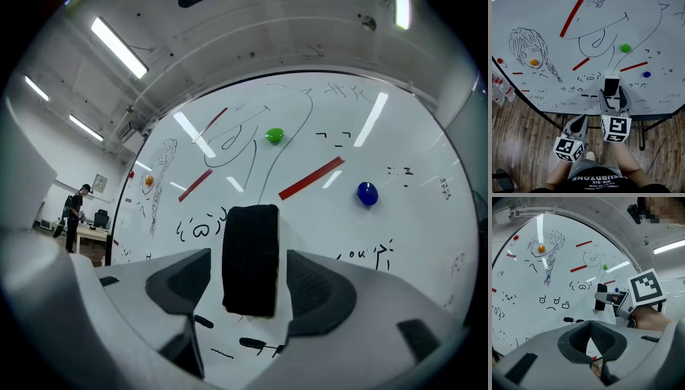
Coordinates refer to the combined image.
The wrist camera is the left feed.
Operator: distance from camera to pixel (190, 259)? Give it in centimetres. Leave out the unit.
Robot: 7.9
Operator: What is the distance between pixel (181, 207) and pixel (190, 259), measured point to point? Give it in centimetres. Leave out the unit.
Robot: 12.7
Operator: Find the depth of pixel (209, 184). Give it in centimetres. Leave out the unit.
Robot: 18.0
